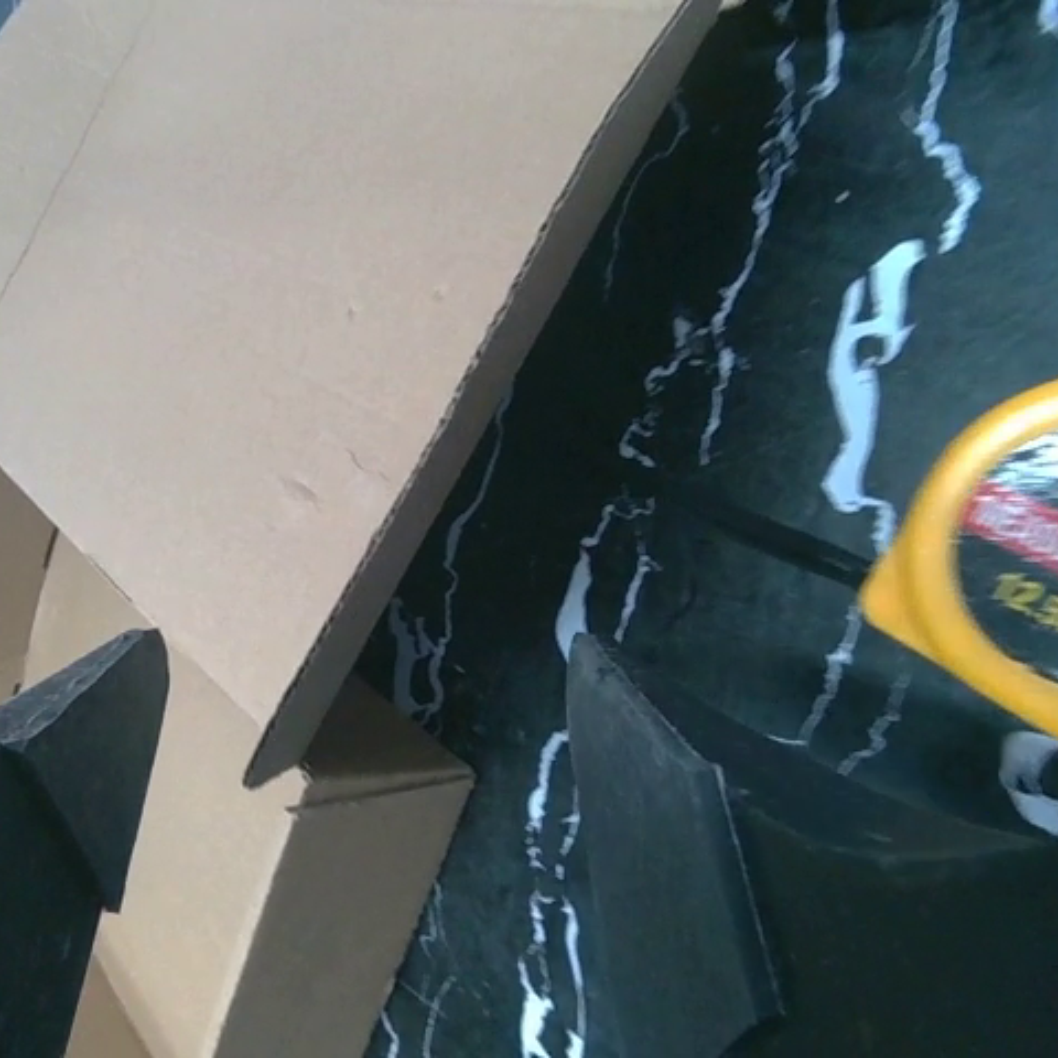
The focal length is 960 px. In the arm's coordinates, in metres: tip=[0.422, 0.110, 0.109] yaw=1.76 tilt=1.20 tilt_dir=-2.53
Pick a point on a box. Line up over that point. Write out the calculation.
Box: at (281, 871)
Going straight down, the gripper lands at: (668, 656)
Offset right in the picture ≈ -0.063 m
Offset up in the picture ≈ -0.046 m
Picture right, in the arm's axes = (cos(yaw), sin(yaw)) = (cos(1.76), sin(1.76)) = (-0.188, 0.982)
Picture up, in the arm's axes = (-sin(yaw), cos(yaw)) = (-0.982, -0.188)
Move = offset right · picture right + offset up · picture up = -0.063 · (-0.188, 0.982) + (-0.046) · (-0.982, -0.188) = (0.057, -0.053) m
New position = tip + move = (0.422, 0.110) + (0.057, -0.053) = (0.479, 0.057) m
Length of the move = √(0.057² + (-0.053)²) = 0.078 m
Lined up before the move (within 0.02 m)? 0.078 ≥ 0.02, so no
